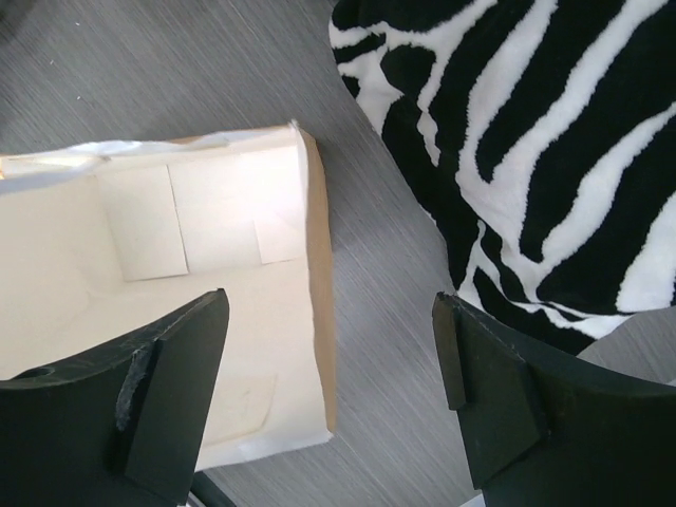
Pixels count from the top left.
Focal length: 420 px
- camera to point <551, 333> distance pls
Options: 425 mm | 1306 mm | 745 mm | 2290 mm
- 425 mm
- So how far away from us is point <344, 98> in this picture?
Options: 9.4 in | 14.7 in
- 14.7 in
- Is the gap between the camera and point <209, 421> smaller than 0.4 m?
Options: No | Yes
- Yes
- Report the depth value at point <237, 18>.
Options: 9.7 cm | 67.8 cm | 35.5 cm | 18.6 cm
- 35.5 cm
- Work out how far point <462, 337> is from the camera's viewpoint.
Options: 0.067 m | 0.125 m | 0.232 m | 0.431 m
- 0.125 m
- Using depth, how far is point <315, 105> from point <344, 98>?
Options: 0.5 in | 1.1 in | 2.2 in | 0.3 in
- 1.1 in
